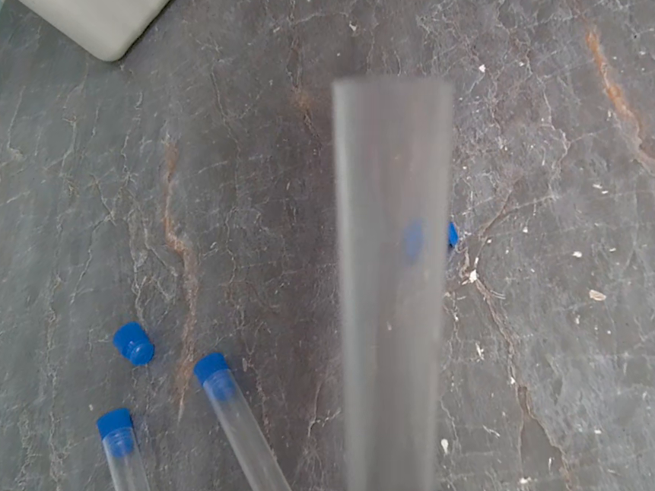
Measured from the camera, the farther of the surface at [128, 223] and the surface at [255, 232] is the surface at [128, 223].
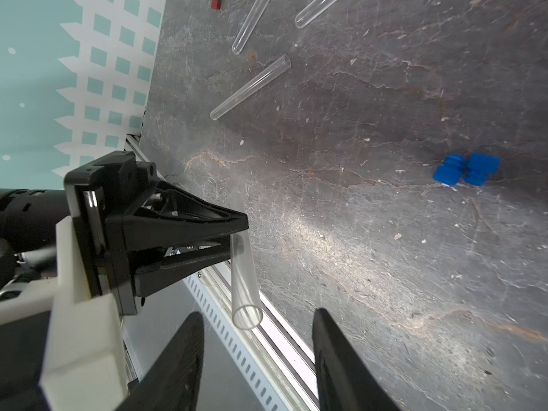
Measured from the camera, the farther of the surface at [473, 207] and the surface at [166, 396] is the surface at [473, 207].
